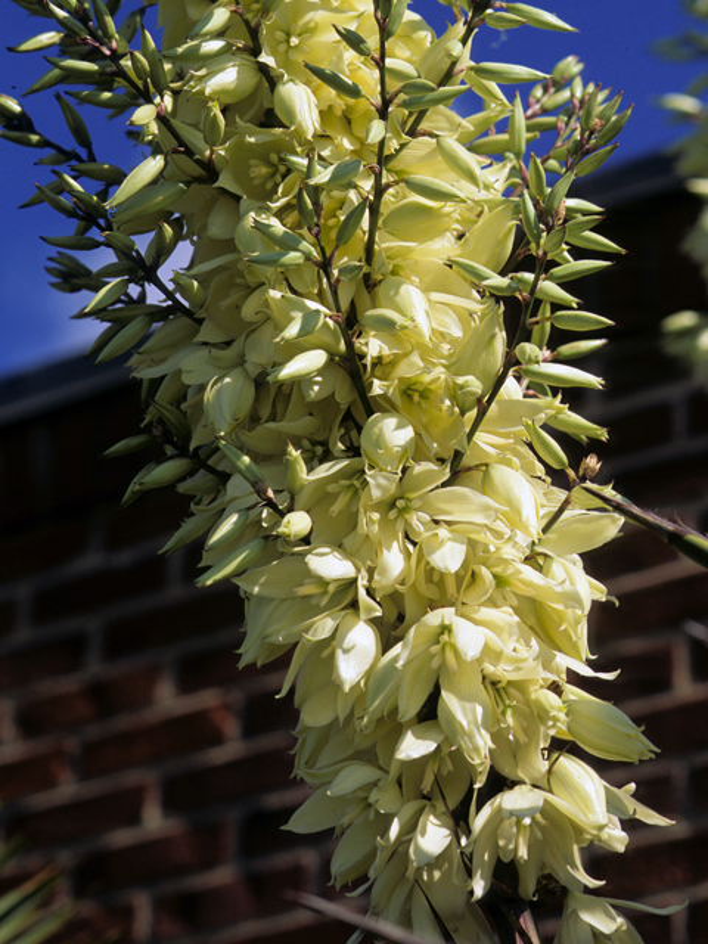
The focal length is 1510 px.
The flower bud @ column 606, row 732 — depth?
(1) 170.3 centimetres
(2) 82.1 centimetres
Answer: 2
How far apart, point to point, are the red brick @ column 227, row 901 and the green stalk @ column 379, row 146?
(1) 840.0 centimetres
(2) 214.3 centimetres
(3) 108.2 centimetres
(4) 424.3 centimetres
Answer: 3
Let me know the depth of the red brick @ column 227, row 901.
(1) 166.3 centimetres
(2) 109.9 centimetres
Answer: 1
So how far is the spot at pixel column 303, row 623 from the flower bud @ column 606, row 732?
(1) 17.6 centimetres
(2) 36.0 centimetres
(3) 4.2 centimetres
(4) 8.6 centimetres
Answer: 1
camera to the spot at pixel column 230, row 196 distance pls
(1) 291.4 centimetres
(2) 48.8 centimetres
(3) 160.6 centimetres
(4) 88.5 centimetres
Answer: 4
please estimate depth for the spot at pixel column 303, row 623
(1) 29.7 centimetres
(2) 81.3 centimetres
(3) 49.1 centimetres
Answer: 2
Compared with the green stalk @ column 379, row 146, is the spot at pixel column 664, row 730 farther from the camera?
(1) Yes
(2) No
Answer: 1
How far into the scene is the spot at pixel column 512, row 427, counting from the camera?
(1) 198.2 centimetres
(2) 82.3 centimetres
(3) 127.7 centimetres
Answer: 2
